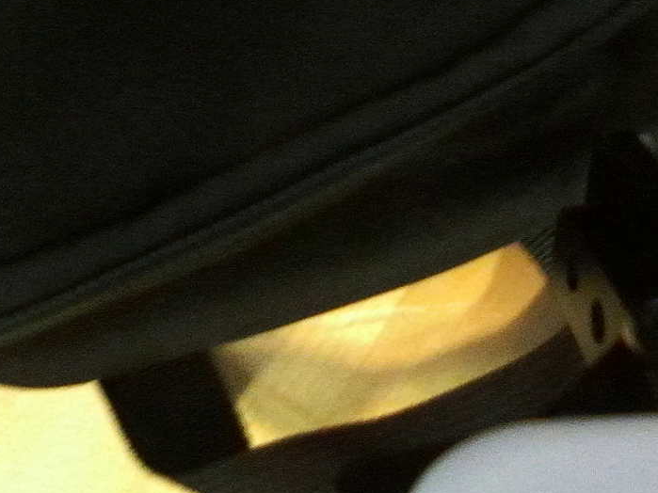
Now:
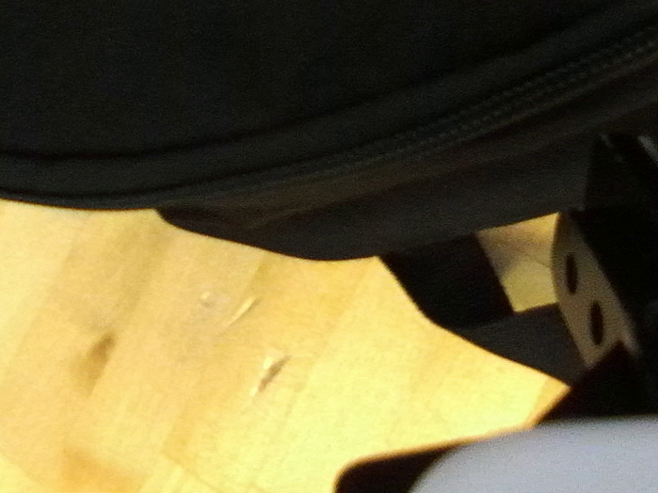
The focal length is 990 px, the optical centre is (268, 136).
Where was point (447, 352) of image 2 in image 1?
[155, 487]
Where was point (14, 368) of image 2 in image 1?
out of view
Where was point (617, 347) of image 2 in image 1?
on the gripper
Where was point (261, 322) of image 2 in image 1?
out of view
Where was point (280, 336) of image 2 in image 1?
out of view
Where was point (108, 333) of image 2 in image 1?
out of view
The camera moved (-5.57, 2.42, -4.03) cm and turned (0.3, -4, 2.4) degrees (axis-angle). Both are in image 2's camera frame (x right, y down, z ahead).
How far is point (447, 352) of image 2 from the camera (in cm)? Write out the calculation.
Same point in image 1: (155, 487)
Lens distortion: small
With the camera's turn undone = (155, 487) rotated by (-0.3, 4, -2.4) degrees = (239, 494)
Disparity in x = 239 - 447 = -208 px
Pixels from centre = 239 - 268 = -29 px
Depth = (focal length * move right - pixels from centre * move ahead) / disparity = (990 * (-5.57) - (-29) * (-4.03)) / (-208) = (-5514.3 - 116.87) / (-208) = -5631.17 / (-208) = 27.1 cm
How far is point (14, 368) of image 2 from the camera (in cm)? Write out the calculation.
Same point in image 1: out of view, so can't triangulate
Estimated depth: about 31.1 cm
